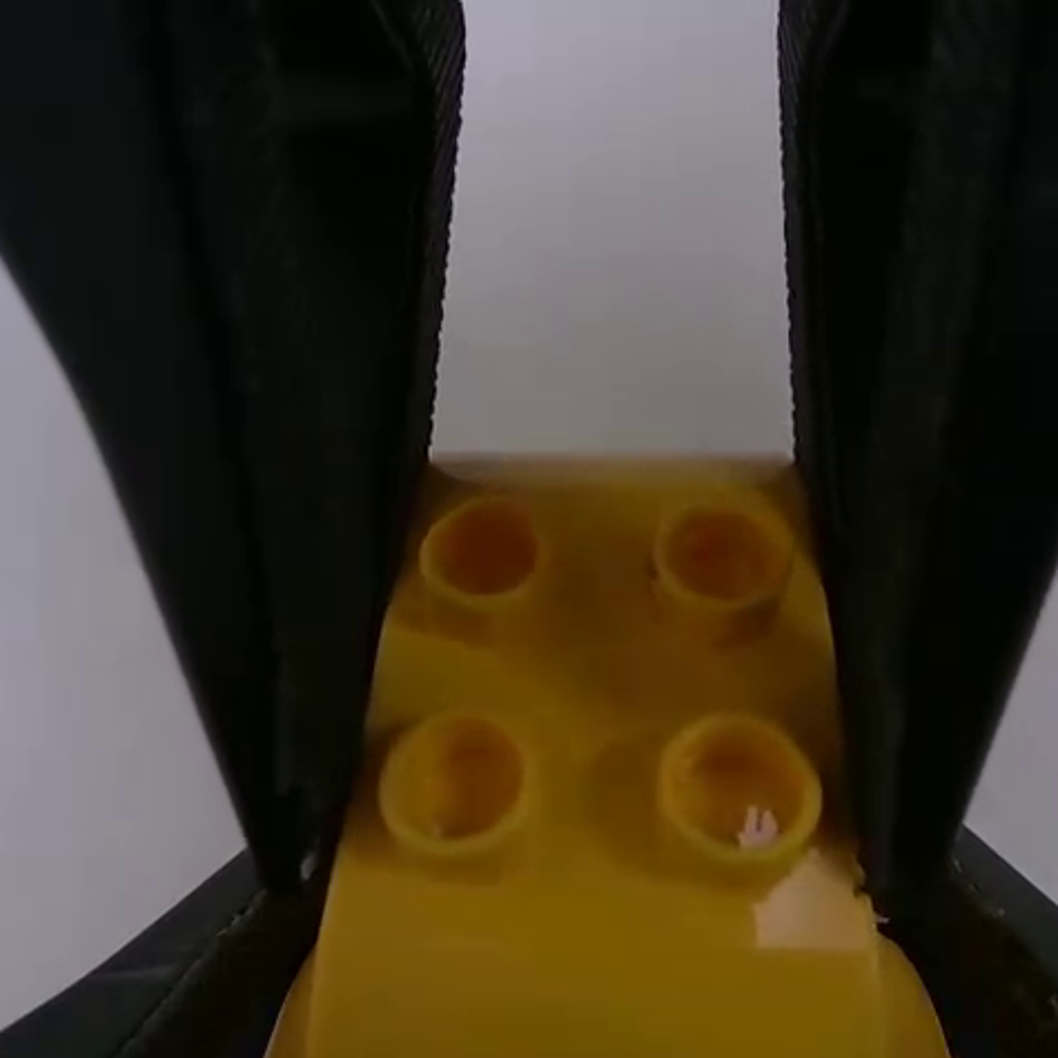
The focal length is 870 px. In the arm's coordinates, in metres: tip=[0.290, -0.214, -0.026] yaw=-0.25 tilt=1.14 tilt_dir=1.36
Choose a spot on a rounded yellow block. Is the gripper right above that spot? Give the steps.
Rounded yellow block: pixel (720, 557)
Spot straight below the gripper: (593, 858)
Offset right in the picture ~ 0.014 m
Offset up in the picture ~ 0.010 m
Picture right, in the arm's axes = (cos(yaw), sin(yaw)) = (cos(-0.25), sin(-0.25)) = (0.969, -0.247)
Picture up, in the arm's axes = (-sin(yaw), cos(yaw)) = (0.247, 0.969)
Move = offset right * picture right + offset up * picture up = 0.014 * (0.969, -0.247) + 0.010 * (0.247, 0.969) = (0.016, 0.006) m
Goal = tip + move = (0.290, -0.214) + (0.016, 0.006) = (0.306, -0.208) m
Length of the move = sqrt(0.016**2 + 0.006**2) = 0.017 m
Lined up (within 0.02 m)? 0.017 < 0.02, so yes
